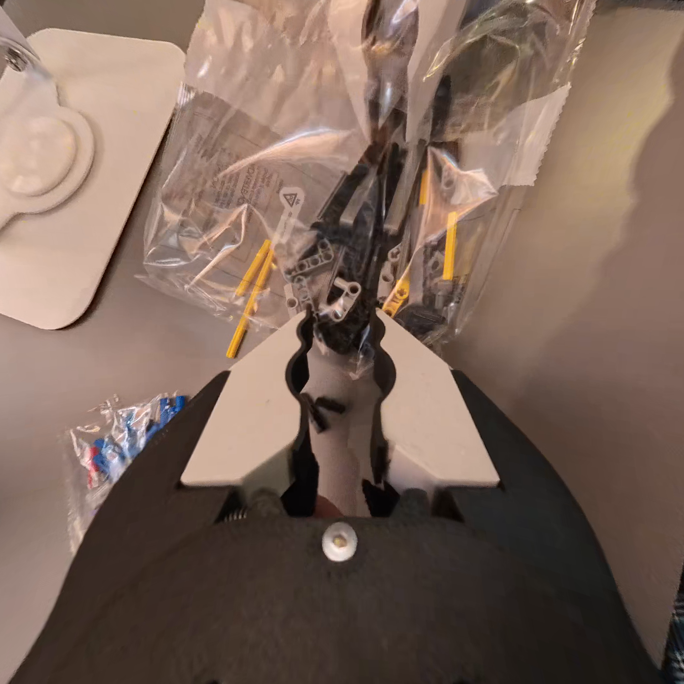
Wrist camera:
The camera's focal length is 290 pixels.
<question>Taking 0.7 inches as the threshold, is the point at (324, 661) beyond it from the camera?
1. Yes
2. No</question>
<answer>1. Yes</answer>
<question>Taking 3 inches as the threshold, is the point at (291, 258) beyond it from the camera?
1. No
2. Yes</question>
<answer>2. Yes</answer>
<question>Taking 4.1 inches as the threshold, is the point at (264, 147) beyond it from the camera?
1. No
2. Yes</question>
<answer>2. Yes</answer>
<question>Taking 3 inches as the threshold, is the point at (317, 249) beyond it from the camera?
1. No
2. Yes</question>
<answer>2. Yes</answer>
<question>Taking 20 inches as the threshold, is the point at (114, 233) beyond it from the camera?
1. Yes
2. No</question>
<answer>2. No</answer>
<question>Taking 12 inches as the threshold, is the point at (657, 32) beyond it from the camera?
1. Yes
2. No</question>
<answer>2. No</answer>
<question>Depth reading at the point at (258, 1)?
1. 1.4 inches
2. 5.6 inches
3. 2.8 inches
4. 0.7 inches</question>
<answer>2. 5.6 inches</answer>
